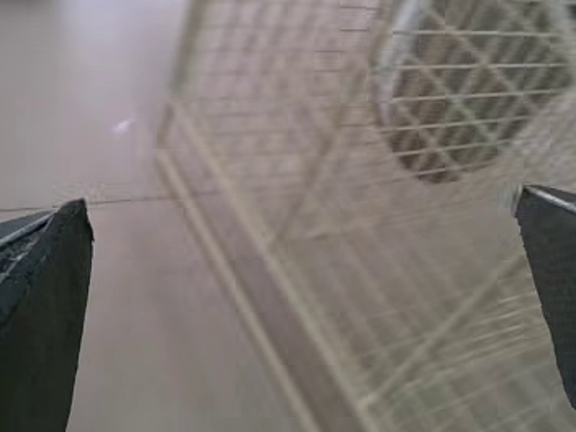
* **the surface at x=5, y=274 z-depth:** 3 inches
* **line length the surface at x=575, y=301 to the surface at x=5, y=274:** 3 inches
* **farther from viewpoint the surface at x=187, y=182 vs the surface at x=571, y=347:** the surface at x=187, y=182
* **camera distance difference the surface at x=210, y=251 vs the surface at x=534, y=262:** 7 inches
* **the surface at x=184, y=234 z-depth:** 11 inches
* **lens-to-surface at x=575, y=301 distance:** 3 inches
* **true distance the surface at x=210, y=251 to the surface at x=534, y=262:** 7 inches
